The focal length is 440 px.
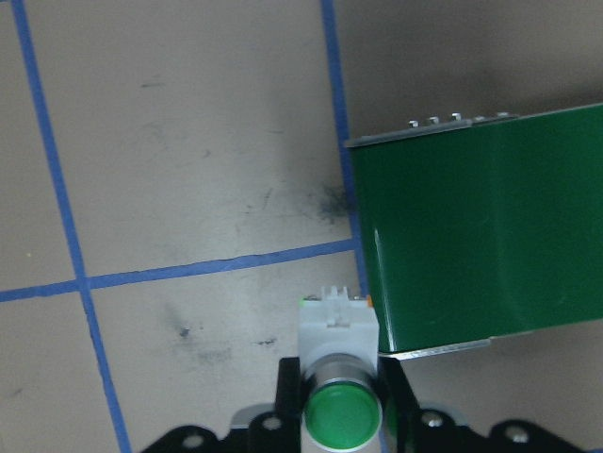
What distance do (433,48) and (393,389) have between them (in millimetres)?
293

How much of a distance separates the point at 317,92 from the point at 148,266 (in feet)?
0.674

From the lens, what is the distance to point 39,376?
395 mm

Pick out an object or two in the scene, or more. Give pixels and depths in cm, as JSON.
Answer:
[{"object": "button", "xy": [342, 416], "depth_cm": 14.3}]

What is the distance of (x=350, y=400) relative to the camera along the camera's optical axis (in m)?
0.142

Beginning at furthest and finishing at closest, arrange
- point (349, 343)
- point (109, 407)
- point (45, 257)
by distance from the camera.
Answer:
1. point (109, 407)
2. point (45, 257)
3. point (349, 343)

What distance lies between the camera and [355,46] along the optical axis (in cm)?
34.4

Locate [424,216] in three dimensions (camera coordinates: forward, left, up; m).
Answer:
(0.296, -0.080, 0.005)

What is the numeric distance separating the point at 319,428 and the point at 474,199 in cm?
20.4

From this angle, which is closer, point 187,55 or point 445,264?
point 445,264

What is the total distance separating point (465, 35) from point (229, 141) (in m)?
0.206

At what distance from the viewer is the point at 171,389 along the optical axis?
39.7 centimetres

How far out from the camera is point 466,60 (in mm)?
346

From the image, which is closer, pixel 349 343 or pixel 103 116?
pixel 349 343

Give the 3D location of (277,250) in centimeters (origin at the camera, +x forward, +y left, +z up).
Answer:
(37.4, 2.5, -2.3)

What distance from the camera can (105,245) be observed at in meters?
0.374

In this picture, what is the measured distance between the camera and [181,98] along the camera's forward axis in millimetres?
352

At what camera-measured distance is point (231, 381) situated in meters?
0.395
